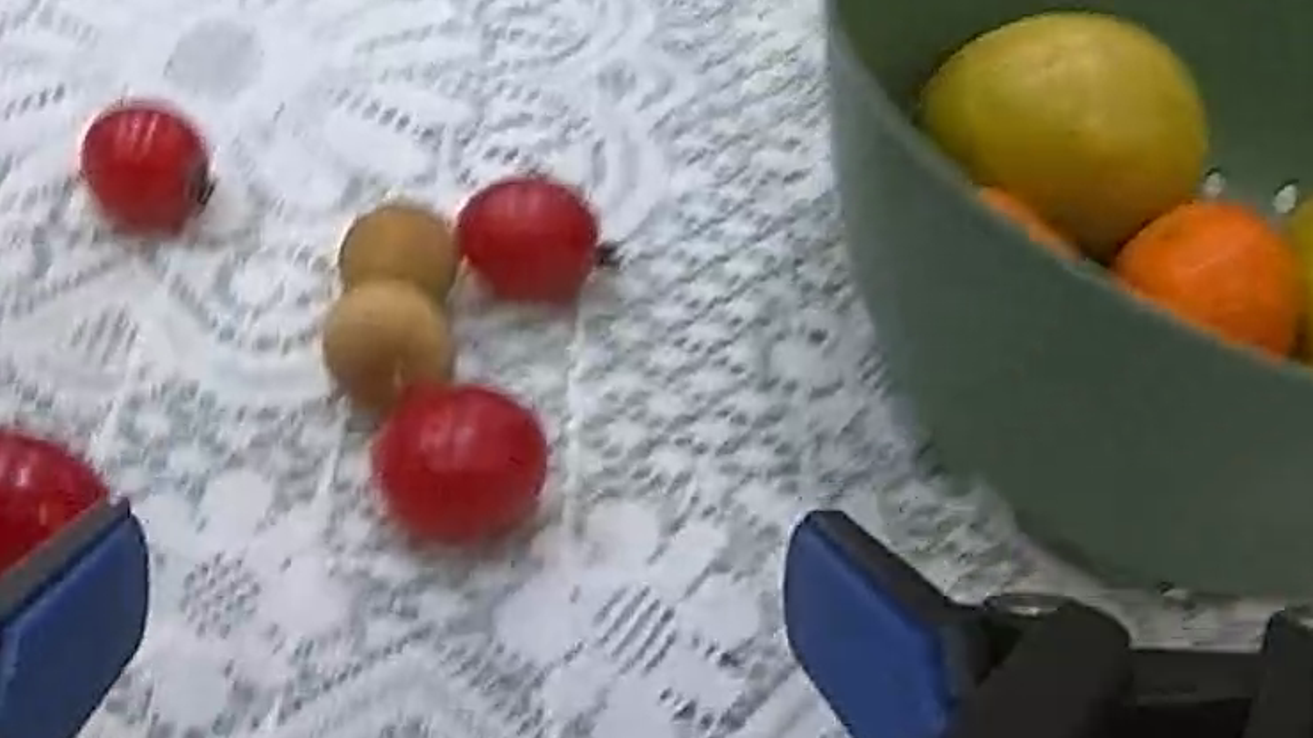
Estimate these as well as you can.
The estimated width of the tomato at column 455, row 458 is 3.2 centimeters.
The distance of the orange at column 1214, row 258 from the green bowl at column 1155, row 449 is about 7.5 centimeters.
